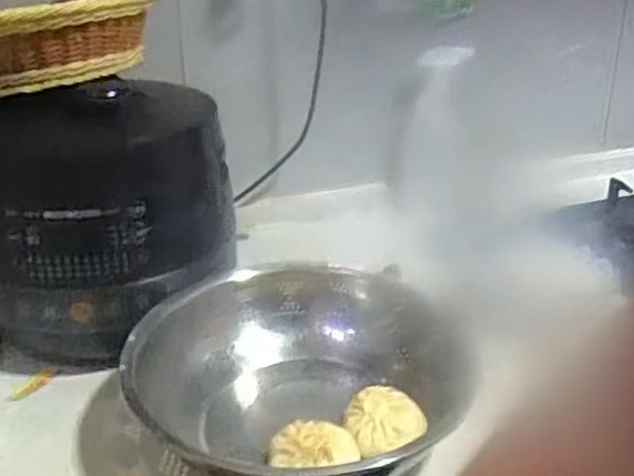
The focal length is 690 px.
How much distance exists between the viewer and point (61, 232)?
67.2 cm

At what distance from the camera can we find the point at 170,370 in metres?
0.681

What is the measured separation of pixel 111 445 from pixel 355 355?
0.264 meters

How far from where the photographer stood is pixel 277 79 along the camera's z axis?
53.05 inches

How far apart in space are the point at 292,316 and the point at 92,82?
32.9cm

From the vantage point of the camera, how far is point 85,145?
699 mm

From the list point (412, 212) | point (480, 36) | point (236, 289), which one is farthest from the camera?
point (412, 212)

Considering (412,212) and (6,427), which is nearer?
(6,427)

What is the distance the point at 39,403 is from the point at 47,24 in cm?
37.2

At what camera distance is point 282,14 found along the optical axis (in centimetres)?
112.1

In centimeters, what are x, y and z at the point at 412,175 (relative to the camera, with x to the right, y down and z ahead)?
(17.1, -11.1, 122.6)

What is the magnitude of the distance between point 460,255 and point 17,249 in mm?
859

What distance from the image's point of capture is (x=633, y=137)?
1.364m

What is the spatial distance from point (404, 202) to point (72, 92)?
0.669 metres

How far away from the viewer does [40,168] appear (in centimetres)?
70.2

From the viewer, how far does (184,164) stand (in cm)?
75.7

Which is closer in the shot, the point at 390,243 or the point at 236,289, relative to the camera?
the point at 236,289

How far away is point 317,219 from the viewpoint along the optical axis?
1.131 meters

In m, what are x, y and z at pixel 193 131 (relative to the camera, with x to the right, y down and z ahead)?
(-0.131, -0.113, 0.740)

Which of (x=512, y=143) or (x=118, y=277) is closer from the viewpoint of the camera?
(x=118, y=277)

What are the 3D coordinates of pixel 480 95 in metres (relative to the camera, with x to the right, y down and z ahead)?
(0.292, -0.253, 1.211)

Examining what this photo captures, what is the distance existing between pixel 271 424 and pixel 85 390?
199 millimetres

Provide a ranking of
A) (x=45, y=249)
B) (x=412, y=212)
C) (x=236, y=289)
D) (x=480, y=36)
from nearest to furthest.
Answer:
1. (x=45, y=249)
2. (x=236, y=289)
3. (x=480, y=36)
4. (x=412, y=212)
